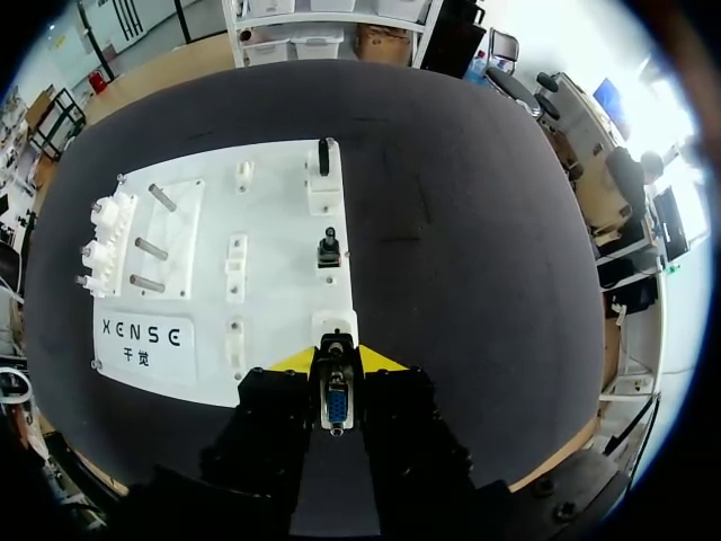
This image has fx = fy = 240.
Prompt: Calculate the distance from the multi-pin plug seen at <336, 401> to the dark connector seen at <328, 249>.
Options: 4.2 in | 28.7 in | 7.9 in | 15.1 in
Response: 4.2 in

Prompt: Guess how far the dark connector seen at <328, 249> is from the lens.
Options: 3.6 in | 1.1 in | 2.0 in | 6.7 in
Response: 6.7 in

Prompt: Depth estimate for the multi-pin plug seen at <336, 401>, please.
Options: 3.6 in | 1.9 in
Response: 3.6 in

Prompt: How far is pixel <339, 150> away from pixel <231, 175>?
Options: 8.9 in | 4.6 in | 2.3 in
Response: 4.6 in

